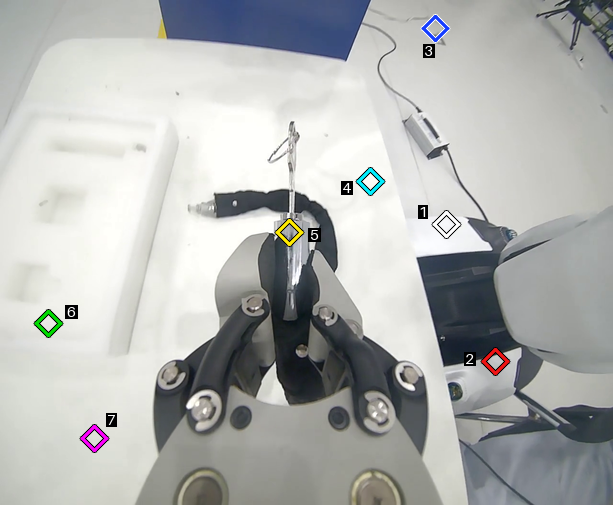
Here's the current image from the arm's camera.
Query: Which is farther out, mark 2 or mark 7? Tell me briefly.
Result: Probably mark 2.
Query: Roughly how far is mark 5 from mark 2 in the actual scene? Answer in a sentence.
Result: I get 0.822 metres.
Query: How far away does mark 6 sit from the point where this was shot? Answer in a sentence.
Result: The depth is 0.208 metres.
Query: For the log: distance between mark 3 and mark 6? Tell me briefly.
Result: Roughly 3.059 metres.
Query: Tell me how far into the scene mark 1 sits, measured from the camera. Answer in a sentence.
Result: I'd say 0.751 metres.
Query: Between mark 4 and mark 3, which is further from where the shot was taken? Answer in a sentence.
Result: Mark 3 lies farther out.
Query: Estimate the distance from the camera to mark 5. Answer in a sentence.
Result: The depth is 0.111 metres.
